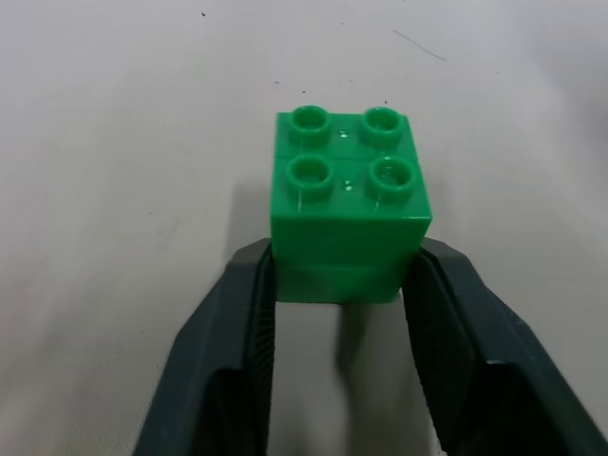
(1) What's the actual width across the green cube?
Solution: 34 millimetres
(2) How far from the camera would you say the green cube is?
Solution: 79 millimetres
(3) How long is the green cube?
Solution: 48 millimetres
